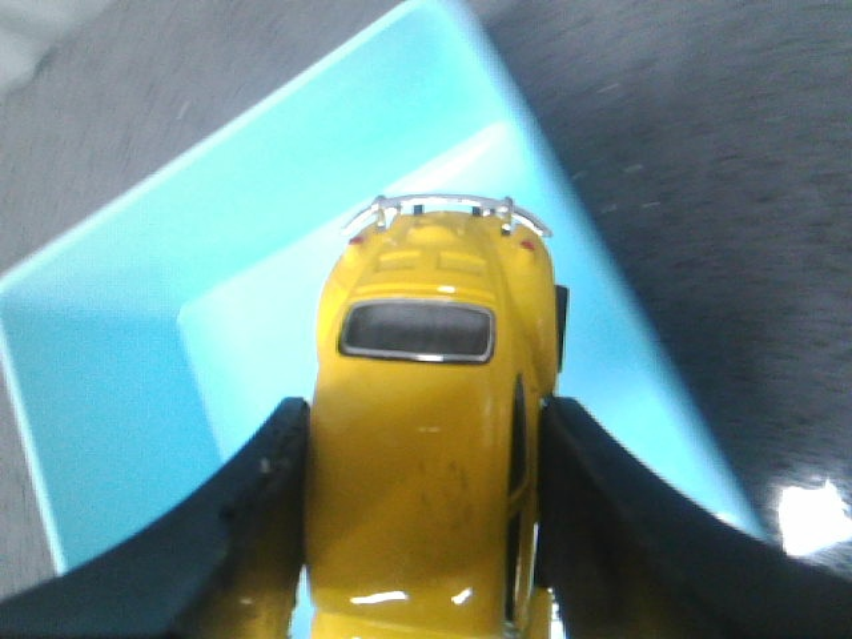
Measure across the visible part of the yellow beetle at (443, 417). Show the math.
Actual size: about 3.7 cm
Opposite edges: (311, 413), (536, 421)
Apparent size = sqrt((536 - 311)^2 + (421 - 413)^2) = 225 px
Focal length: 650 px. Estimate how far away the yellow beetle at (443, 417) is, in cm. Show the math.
Depth = focal length * actual size / apparent size = 650 * 3.7 / 225 = 10.7 cm
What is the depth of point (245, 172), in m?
0.257
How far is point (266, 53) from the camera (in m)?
0.363
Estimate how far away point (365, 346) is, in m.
0.105
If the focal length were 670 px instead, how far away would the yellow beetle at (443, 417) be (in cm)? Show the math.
Depth = focal length * actual size / apparent size = 670 * 3.7 / 225 = 11.0 cm
